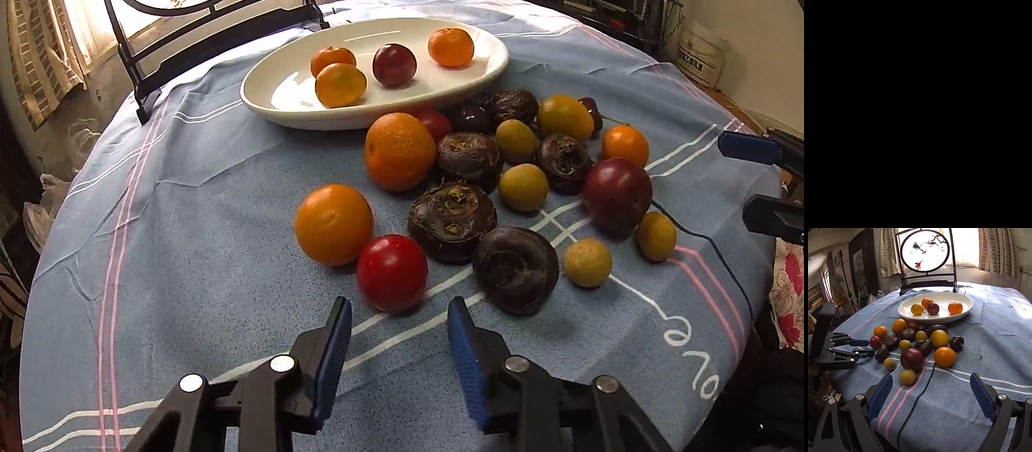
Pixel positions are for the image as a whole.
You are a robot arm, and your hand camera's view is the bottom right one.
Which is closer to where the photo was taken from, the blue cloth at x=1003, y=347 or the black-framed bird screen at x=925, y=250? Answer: The blue cloth
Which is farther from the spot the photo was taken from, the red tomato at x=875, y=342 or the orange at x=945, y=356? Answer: The red tomato
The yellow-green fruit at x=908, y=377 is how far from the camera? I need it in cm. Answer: About 16.2 cm
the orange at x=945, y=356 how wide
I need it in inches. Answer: About 1.5 in
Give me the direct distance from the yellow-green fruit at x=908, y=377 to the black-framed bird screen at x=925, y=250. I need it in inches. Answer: About 26.7 in
